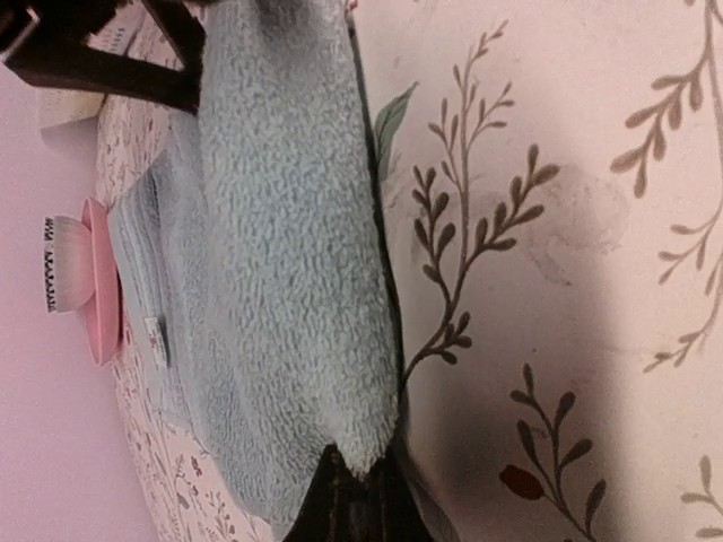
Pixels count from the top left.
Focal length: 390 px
what's the in-plane offset to the towel at (285, 350) from the tool tip's line
Use mm. Roughly is fine.
18mm left, 29mm up

Say how far the tool tip is from the pink plate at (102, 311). Use mm. Roughly is fine.
Around 328mm

The towel at (285, 350) is how far from the camera (mm)? Roughly is fine.
Around 92mm

